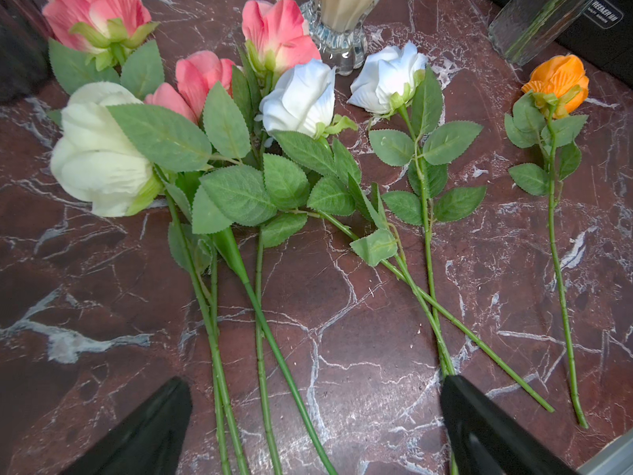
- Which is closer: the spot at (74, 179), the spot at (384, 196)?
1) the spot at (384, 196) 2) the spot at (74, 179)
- 2
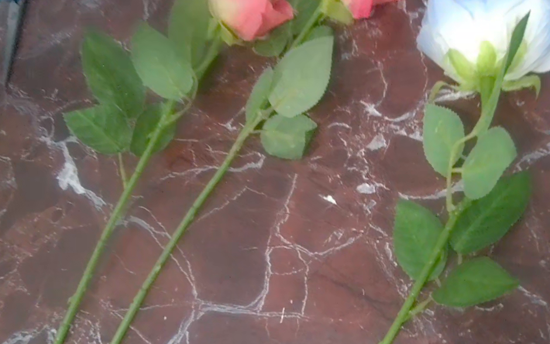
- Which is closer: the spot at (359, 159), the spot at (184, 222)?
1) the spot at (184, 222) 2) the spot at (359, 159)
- 2
